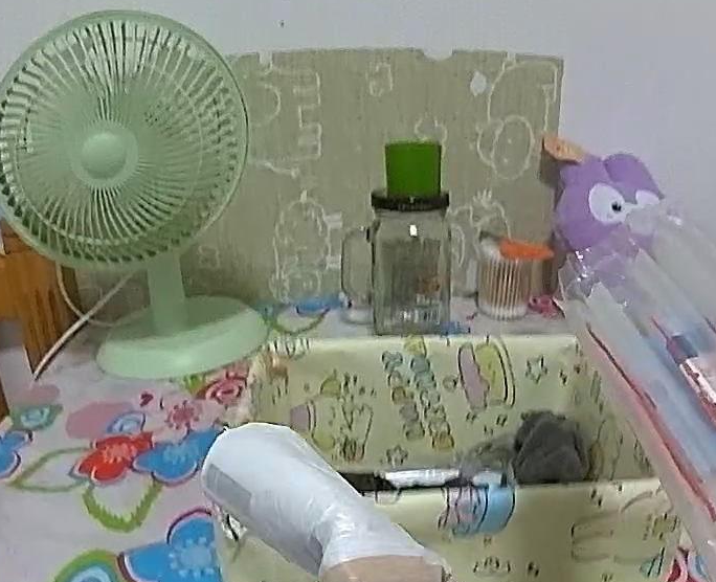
Q: Work out how far the surface at (20, 213) is from the camera's viewpoint.
A: Approx. 47.6cm
Q: Work out how far the surface at (619, 57) is from the camera's viewpoint.
A: Approx. 66.0cm
Q: Work out how far the surface at (308, 127) is from the camera's viewpoint.
A: Approx. 68.1cm
